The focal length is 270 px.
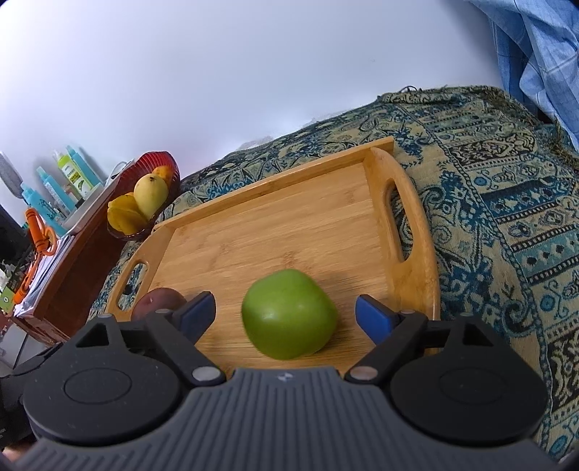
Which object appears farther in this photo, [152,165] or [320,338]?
[152,165]

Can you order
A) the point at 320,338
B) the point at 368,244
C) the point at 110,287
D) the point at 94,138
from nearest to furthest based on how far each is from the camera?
the point at 320,338
the point at 368,244
the point at 110,287
the point at 94,138

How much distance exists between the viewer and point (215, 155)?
2.269 ft

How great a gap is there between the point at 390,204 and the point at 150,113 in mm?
666

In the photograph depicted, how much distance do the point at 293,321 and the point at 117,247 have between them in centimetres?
62.9

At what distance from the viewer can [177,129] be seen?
64.4 cm

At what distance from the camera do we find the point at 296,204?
30.1 centimetres

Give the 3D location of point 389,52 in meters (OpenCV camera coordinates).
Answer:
(0.215, -0.375, 0.446)

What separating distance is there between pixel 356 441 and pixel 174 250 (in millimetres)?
375

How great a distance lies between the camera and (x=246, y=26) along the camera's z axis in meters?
0.447

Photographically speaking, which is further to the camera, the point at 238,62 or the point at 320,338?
the point at 238,62

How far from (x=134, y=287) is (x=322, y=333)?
13.13 inches

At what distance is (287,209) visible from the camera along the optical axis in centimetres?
30.1

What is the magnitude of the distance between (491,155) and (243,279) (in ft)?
0.961

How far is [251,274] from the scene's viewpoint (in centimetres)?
25.8

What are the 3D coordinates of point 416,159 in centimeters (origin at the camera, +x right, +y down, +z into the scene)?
(14.6, -8.1, 27.4)

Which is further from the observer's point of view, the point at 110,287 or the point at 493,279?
the point at 110,287

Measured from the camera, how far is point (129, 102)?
590mm

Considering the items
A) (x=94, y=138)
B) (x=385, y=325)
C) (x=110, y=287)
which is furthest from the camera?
(x=94, y=138)

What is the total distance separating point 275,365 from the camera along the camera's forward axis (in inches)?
6.74

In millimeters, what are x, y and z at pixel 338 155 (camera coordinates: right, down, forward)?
(60, -88, 301)

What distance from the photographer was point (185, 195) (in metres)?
0.454

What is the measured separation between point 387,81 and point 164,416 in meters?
0.627
